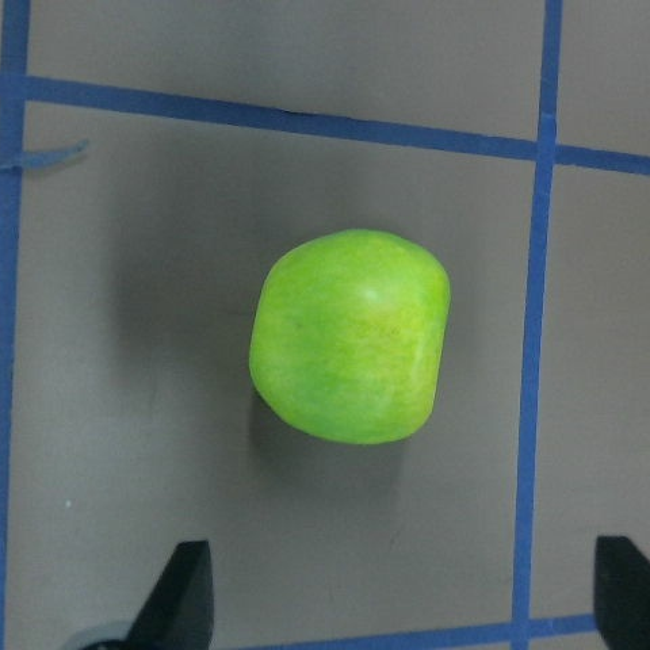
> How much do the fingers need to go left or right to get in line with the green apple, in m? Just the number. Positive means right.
-0.012
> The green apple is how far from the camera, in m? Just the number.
0.211
